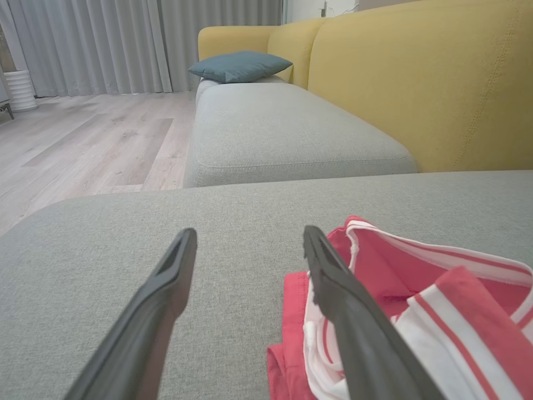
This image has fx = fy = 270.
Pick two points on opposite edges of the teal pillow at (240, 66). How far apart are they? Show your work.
Real size ≈ 64.2 cm
Opposite edges: (189, 69), (291, 65)
Apparent size = sqrt((291 - 189)^2 + (69 - 65)^2) = 102 px
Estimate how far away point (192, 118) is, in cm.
228.5
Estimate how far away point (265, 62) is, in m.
1.606
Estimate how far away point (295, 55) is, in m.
1.638
